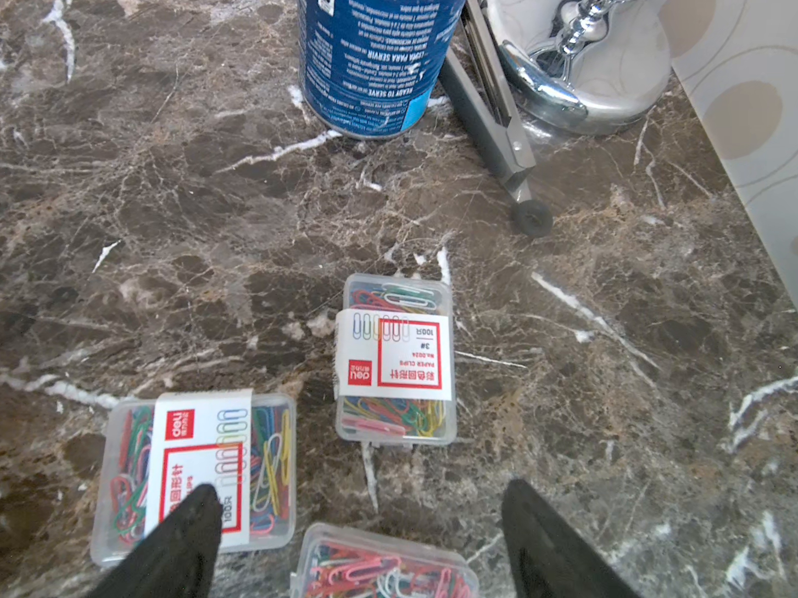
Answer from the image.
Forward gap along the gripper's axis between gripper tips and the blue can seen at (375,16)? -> roughly 5.1 in
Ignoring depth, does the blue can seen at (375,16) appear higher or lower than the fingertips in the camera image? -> higher
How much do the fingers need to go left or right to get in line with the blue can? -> 0.2 in to the right
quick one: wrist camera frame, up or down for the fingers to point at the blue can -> up
